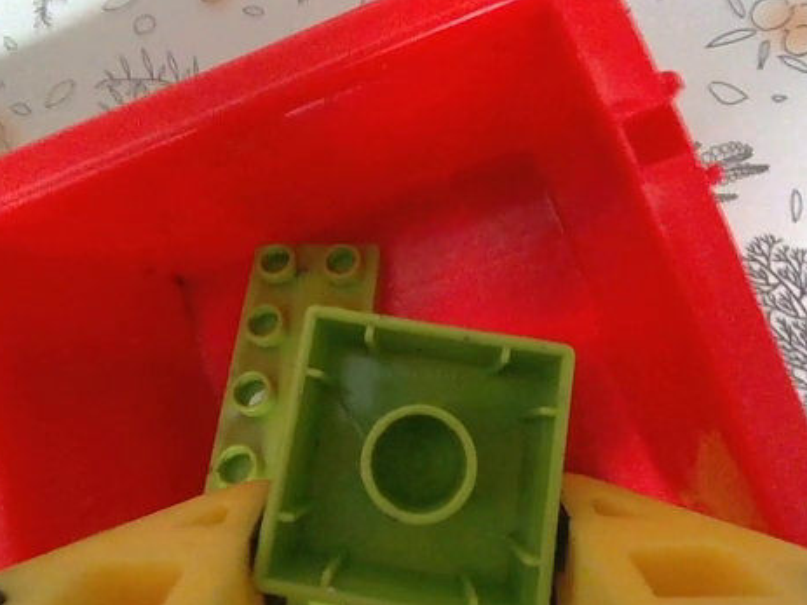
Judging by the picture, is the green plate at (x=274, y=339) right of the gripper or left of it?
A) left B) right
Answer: A
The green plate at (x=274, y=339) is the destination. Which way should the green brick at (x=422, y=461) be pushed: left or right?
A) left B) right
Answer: A
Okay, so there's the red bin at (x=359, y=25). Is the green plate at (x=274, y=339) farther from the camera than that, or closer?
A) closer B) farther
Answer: B
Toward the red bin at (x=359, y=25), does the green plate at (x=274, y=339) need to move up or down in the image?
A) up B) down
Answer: A
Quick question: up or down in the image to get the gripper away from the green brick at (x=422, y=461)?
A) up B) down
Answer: B
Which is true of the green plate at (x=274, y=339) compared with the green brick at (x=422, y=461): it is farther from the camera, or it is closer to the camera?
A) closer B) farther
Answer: B
